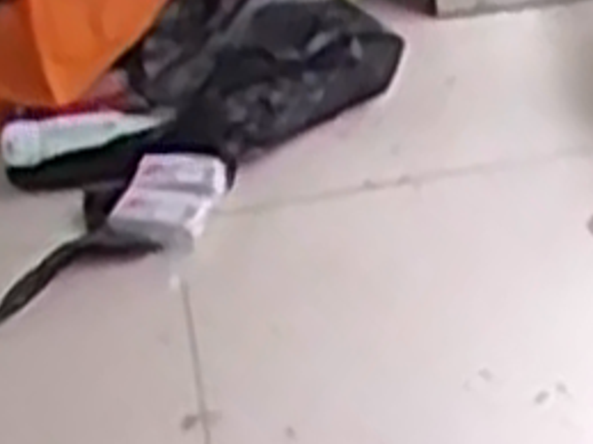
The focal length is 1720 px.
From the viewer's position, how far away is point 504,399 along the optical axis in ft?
4.86

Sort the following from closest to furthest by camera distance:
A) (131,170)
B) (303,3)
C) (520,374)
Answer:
(520,374), (131,170), (303,3)

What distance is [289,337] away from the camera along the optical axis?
162.8 cm

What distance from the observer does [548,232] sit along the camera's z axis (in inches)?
66.47

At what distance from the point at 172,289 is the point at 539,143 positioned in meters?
0.42

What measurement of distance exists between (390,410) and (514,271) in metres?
0.22

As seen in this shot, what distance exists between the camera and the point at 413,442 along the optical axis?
1447 mm

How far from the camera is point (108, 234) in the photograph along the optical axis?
1732mm

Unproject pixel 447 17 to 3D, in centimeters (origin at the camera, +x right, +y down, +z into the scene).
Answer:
(18.1, -24.5, 207.2)

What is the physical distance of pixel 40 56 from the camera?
2012mm

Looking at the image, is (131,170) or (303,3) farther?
(303,3)

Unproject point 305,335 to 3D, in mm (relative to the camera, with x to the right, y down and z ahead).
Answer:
(9, 107, 1626)

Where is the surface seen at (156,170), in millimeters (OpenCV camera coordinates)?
(-144, -53, 1802)

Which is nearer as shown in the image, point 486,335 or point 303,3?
point 486,335

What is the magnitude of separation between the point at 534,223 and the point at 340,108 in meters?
0.31

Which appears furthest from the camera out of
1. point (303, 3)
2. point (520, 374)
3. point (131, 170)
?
point (303, 3)

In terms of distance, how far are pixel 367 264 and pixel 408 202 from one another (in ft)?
0.35

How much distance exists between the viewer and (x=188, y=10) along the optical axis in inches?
78.44

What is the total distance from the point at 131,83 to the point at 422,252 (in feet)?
1.35

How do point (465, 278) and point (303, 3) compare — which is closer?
point (465, 278)

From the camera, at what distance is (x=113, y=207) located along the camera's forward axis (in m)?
1.75

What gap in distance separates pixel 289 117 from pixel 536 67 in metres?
0.29

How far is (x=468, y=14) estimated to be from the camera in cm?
209.3
